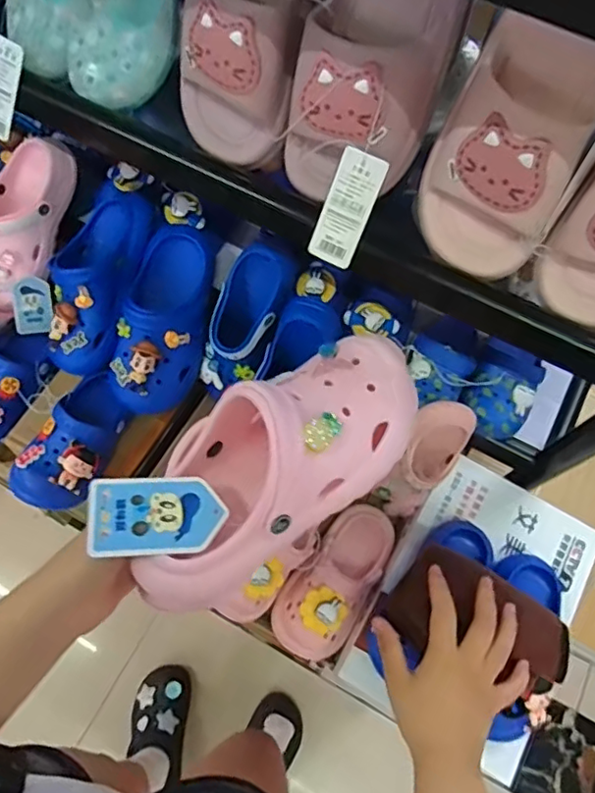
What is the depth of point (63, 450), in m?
0.668
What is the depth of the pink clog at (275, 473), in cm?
36.9
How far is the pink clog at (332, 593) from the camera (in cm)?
65.5
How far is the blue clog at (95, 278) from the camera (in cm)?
71.4
